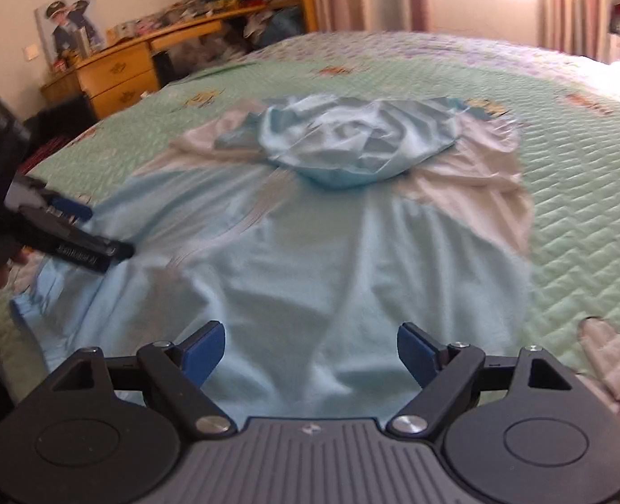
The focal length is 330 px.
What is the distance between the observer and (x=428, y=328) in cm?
17.2

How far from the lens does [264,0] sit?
5.826ft

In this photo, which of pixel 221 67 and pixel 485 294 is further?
pixel 221 67

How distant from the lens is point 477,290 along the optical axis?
18.3 centimetres

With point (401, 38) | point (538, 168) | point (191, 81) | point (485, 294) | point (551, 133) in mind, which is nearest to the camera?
point (485, 294)

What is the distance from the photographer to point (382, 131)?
1.113 feet

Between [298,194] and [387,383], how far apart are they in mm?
177

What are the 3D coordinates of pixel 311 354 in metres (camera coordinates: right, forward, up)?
(0.001, 0.171, -0.054)

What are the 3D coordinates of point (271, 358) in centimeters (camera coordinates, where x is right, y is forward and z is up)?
(-2.0, 17.3, -5.7)

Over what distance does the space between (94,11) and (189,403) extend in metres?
2.244

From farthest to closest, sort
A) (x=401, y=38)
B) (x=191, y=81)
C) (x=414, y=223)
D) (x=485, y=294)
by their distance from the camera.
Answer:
1. (x=401, y=38)
2. (x=191, y=81)
3. (x=414, y=223)
4. (x=485, y=294)

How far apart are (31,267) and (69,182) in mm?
242

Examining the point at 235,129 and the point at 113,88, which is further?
the point at 113,88

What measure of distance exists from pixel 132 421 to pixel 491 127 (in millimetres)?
438

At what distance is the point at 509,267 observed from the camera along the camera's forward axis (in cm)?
19.2

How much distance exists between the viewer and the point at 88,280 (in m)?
0.242

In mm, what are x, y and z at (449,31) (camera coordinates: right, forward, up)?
(939, 1757, 1486)

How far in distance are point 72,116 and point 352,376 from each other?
1.470 meters

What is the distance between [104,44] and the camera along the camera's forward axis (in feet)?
4.672

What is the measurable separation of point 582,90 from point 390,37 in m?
0.843

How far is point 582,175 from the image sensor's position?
0.882ft

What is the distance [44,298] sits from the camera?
232 mm
